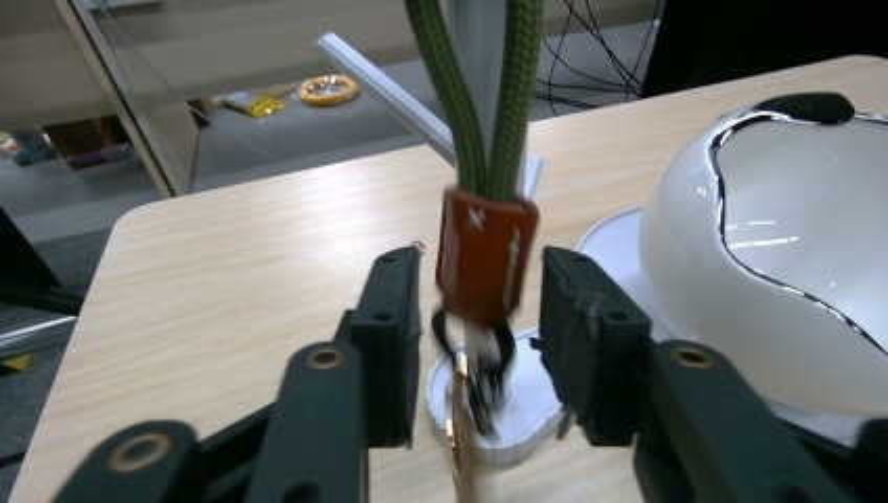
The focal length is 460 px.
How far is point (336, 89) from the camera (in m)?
2.00
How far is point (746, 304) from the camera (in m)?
0.15
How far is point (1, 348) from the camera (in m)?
1.01
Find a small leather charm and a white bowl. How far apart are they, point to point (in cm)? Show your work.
Small leather charm: at (489, 227), depth ≈ 9.0 cm
White bowl: at (763, 237), depth ≈ 23.0 cm
Offset in the image plane ≈ 15.4 cm
Depth offset = 23.0 - 9.0 = 14.0 cm
Total distance = sqrt(offset in the image plane^2 + depth offset^2) = sqrt(15.4^2 + 14.0^2) = 20.8 cm
